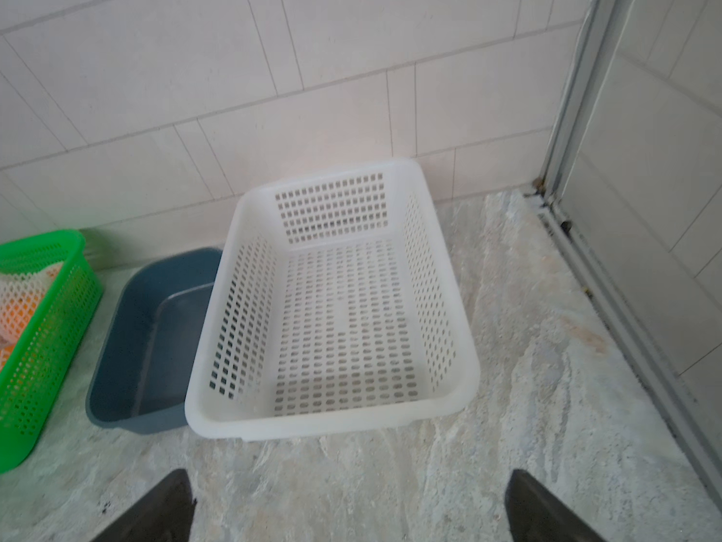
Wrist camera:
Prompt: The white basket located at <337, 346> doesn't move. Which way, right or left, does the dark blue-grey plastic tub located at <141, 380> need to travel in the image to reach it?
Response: Right

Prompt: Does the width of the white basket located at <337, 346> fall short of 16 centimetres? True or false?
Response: False

